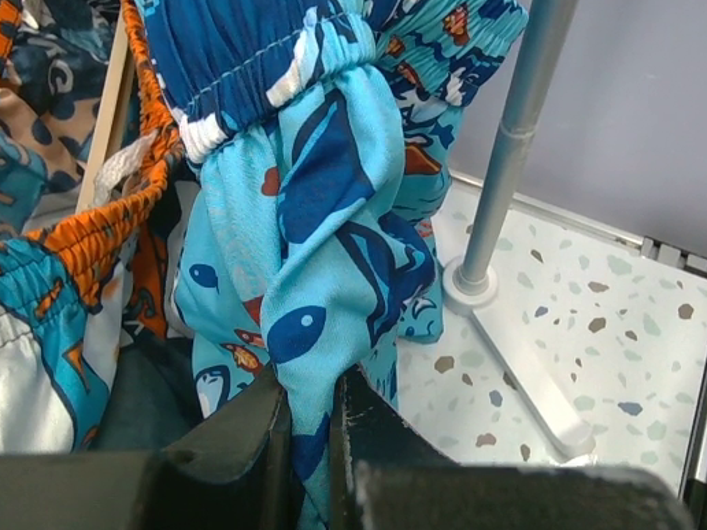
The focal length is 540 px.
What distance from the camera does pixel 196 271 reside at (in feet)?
0.43

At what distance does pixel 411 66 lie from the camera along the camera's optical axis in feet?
0.52

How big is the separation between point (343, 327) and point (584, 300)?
1.685 ft

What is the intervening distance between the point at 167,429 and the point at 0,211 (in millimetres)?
108

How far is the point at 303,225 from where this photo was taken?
9.6cm

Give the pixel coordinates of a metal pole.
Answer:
(519, 122)

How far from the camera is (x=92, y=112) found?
0.835ft

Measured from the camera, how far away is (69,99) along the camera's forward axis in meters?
0.24

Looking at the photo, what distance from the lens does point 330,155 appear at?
0.10 meters

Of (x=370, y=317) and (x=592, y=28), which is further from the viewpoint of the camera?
(x=592, y=28)

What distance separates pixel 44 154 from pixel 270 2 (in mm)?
170

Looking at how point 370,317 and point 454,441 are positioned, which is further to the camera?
point 454,441

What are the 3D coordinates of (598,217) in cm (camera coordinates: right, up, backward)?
(29.0, 5.7, -63.1)

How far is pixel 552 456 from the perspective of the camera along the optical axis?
48.4cm

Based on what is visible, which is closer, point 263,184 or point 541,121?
point 263,184

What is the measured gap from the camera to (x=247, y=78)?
9.5cm

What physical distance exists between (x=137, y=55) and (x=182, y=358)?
133 millimetres

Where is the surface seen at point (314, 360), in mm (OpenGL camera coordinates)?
(-7, -17, -97)
